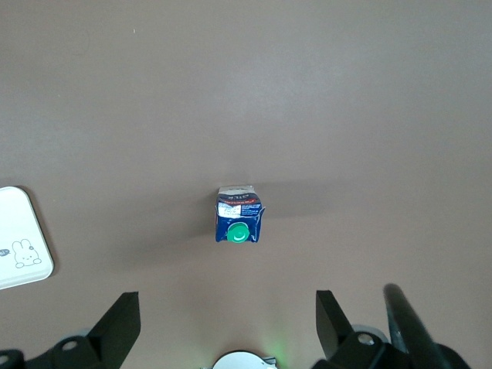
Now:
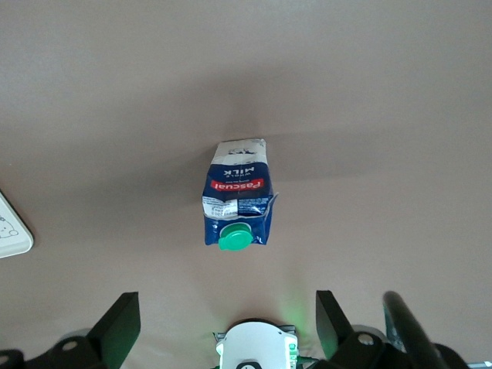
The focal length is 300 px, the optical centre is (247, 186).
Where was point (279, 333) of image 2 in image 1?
[262, 363]
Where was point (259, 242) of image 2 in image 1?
[253, 240]
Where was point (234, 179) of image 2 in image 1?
[236, 199]
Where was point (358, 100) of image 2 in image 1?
[317, 160]
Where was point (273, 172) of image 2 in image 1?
hidden
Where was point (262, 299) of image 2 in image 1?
[247, 329]
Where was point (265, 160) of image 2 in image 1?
[255, 193]
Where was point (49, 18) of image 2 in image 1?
[114, 100]
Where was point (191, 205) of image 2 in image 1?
[193, 237]
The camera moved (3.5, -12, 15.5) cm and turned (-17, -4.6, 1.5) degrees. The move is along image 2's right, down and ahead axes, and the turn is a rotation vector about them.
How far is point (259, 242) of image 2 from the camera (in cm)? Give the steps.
Same point in image 1: (253, 240)
Lens distortion: small
Corrected for the turn = (253, 240) rotated by (17, 4.6, -1.5) degrees = (277, 150)
Disparity in y = 150 - 242 = -92 px
Pixels from centre = 150 - 186 = -36 px
Depth = (focal length * move down - pixels from centre * move ahead) / disparity = (300 * (-12) - (-36) * 15.5) / (-92) = (-3600 - (-558)) / (-92) = -3042 / (-92) = 33.1 cm
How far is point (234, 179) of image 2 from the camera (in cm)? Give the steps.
Same point in image 1: (236, 199)
Lens distortion: small
Corrected for the turn = (236, 199) rotated by (17, 4.6, -1.5) degrees = (259, 108)
Disparity in y = 108 - 179 = -71 px
Pixels from centre = 108 - 186 = -78 px
Depth = (focal length * move down - pixels from centre * move ahead) / disparity = (300 * (-12) - (-78) * 15.5) / (-71) = (-3600 - (-1209)) / (-71) = -2391 / (-71) = 33.7 cm
